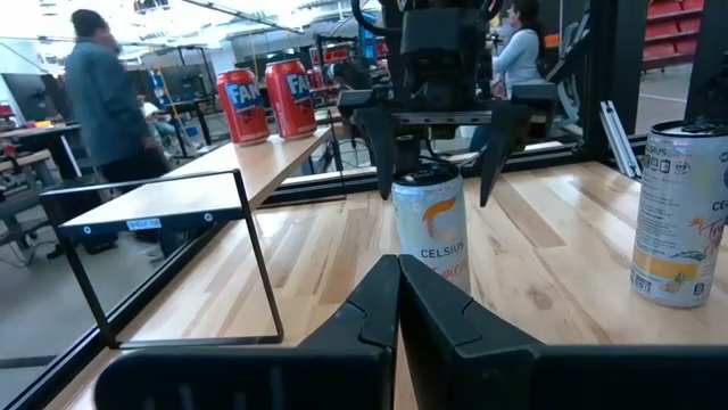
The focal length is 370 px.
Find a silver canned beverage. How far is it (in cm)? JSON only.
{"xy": [684, 197], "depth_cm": 28.6}
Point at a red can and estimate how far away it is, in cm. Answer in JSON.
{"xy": [287, 81], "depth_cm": 57.6}
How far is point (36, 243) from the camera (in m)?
3.408
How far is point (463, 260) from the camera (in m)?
0.315
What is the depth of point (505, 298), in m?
0.378
